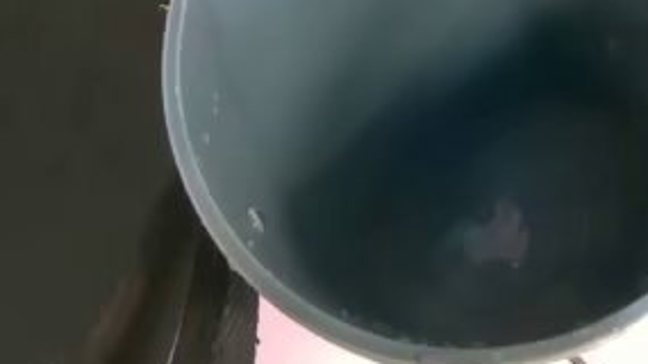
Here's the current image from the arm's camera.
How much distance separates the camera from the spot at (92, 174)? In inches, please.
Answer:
Maybe 12.7 inches.
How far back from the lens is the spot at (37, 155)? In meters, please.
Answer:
Looks like 0.303 meters.
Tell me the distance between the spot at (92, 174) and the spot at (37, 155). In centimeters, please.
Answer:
2.5 centimeters or so.
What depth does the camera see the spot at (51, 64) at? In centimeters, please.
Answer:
That's 28.2 centimeters.
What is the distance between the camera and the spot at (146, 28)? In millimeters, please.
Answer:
297 millimeters, roughly.
